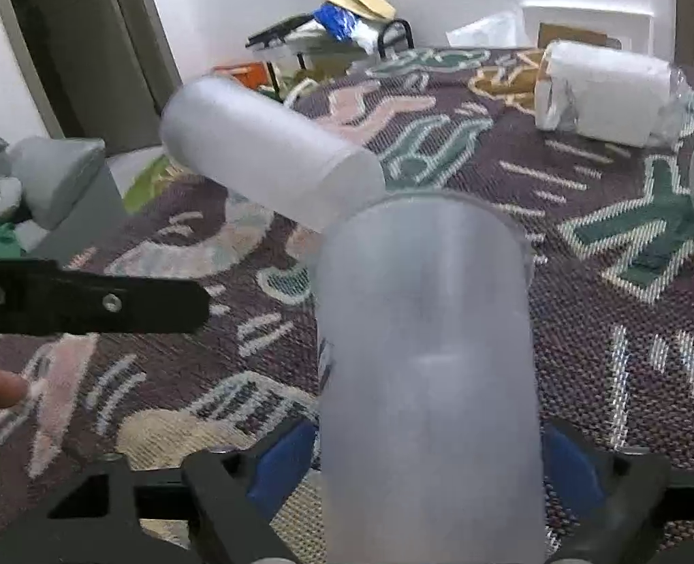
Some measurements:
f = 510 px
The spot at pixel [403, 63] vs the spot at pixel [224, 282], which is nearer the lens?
the spot at pixel [224, 282]
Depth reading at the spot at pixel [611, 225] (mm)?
approx. 242 millimetres
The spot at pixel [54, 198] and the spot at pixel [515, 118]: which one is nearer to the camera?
the spot at pixel [515, 118]
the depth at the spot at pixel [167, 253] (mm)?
approx. 342 millimetres
